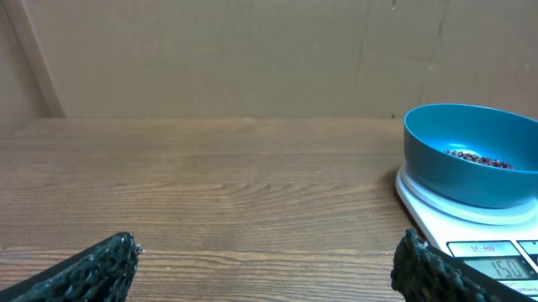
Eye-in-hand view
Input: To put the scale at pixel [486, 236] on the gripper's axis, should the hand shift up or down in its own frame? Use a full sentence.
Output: For pointing at the scale at pixel [486, 236], the required vertical shift in the gripper frame is down.
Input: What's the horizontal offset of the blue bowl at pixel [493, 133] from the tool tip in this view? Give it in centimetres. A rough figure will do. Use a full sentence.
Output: For the fingers to line up with the blue bowl at pixel [493, 133], the hand should shift 31 centimeters to the right.
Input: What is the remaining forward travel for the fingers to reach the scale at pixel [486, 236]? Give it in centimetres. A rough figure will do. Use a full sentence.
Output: Measured along the approach axis, the fingertips are short of the scale at pixel [486, 236] by 15 centimeters.
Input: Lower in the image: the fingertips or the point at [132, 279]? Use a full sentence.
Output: The point at [132, 279] is lower in the image.
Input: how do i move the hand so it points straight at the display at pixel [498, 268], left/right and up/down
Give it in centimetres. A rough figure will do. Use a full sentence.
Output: To line the gripper up with the display at pixel [498, 268], it should move 22 centimeters to the right and 14 centimeters down.
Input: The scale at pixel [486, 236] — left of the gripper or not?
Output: No.
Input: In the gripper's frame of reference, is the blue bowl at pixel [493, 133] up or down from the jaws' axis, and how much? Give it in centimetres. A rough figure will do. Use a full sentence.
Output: The up/down move of the end effector in its own frame that lines it up with the blue bowl at pixel [493, 133] is 7 centimeters down.
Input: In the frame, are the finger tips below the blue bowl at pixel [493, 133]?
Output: Yes.
